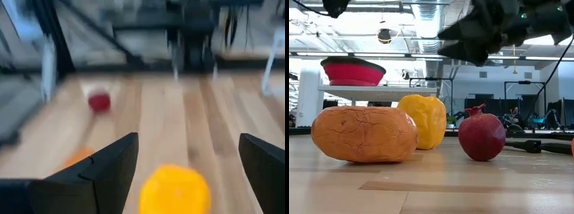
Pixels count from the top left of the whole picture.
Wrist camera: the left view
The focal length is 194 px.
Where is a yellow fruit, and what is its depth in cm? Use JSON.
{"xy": [174, 190], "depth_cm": 17.9}
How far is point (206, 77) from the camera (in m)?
0.512
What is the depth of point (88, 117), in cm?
39.1
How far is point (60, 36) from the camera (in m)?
0.485
